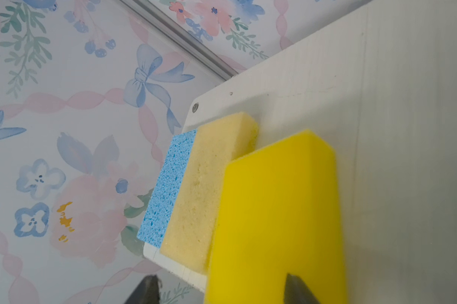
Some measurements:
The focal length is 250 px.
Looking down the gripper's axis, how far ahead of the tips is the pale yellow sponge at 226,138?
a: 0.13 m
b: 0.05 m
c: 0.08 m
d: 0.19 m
a
